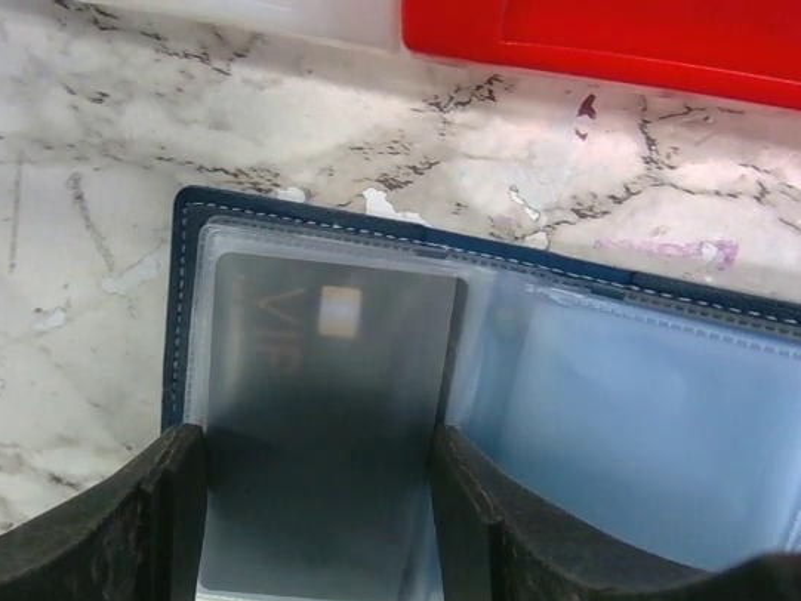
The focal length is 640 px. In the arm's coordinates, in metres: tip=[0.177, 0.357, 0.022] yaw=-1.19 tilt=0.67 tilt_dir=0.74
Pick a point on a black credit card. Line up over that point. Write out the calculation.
Black credit card: pixel (332, 332)
Where the gripper would land: (320, 440)
Gap right in the picture ≈ 0.004 m
Gap up in the picture ≈ 0.027 m
Picture right, in the arm's axes = (cos(yaw), sin(yaw)) = (cos(-1.19), sin(-1.19)) = (0.372, -0.928)
Picture up, in the arm's axes = (-sin(yaw), cos(yaw)) = (0.928, 0.372)
Move = gap right × picture right + gap up × picture up = 0.004 × (0.372, -0.928) + 0.027 × (0.928, 0.372) = (0.027, 0.006) m
Goal = tip + move = (0.177, 0.357) + (0.027, 0.006) = (0.204, 0.363) m
Length of the move = √(0.027² + 0.006²) = 0.028 m
Lined up already (within 0.02 m)? 0.028 ≥ 0.02, so no
